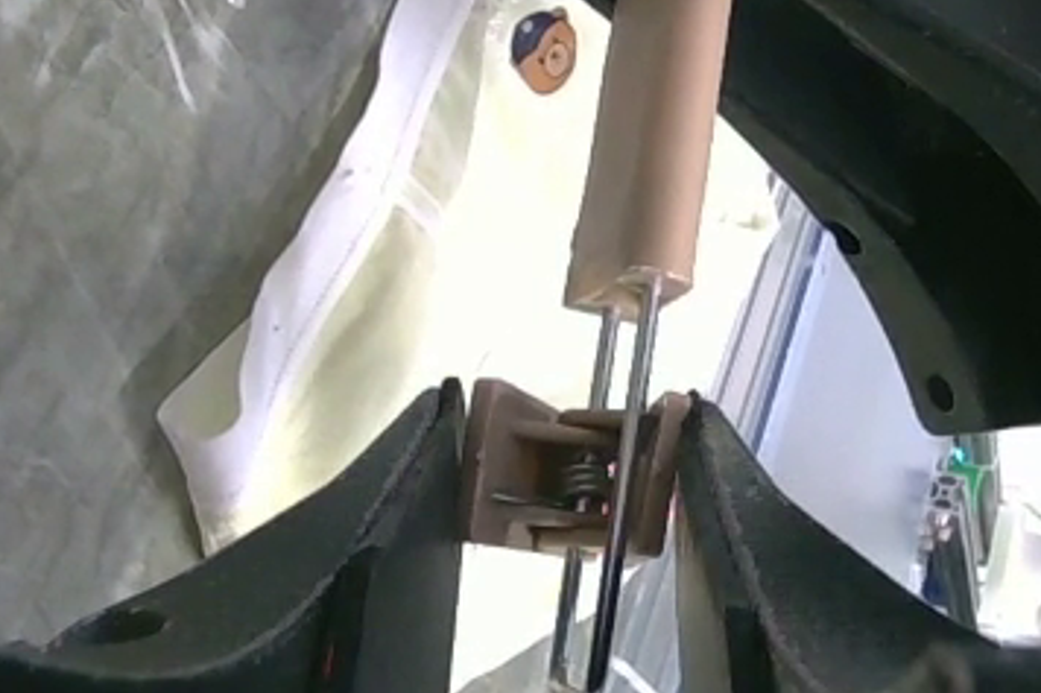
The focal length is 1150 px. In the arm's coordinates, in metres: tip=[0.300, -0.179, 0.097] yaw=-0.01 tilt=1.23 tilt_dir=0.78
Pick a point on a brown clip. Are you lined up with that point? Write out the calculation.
Brown clip: at (539, 466)
Spot straight below the gripper: (106, 351)
Gap right in the image ≈ -0.032 m (measured in the arm's xy plane; from this camera angle, the point appears right of the landing spot)
Gap up in the image ≈ 0.005 m (measured in the arm's xy plane; from this camera angle, the point appears below the landing spot)
Image right, in the arm's axes = (cos(yaw), sin(yaw)) = (cos(-0.01), sin(-0.01)) = (1.000, -0.010)
Image up, in the arm's axes = (-sin(yaw), cos(yaw)) = (0.010, 1.000)
Move = gap right × image right + gap up × image up = -0.032 × (1.000, -0.010) + 0.005 × (0.010, 1.000) = (-0.032, 0.005) m
Target = tip + move = (0.300, -0.179) + (-0.032, 0.005) = (0.268, -0.174) m
Distance to move = √((-0.032)² + 0.005²) = 0.032 m
Lined up (within 0.02 m)? 0.032 ≥ 0.02, so no
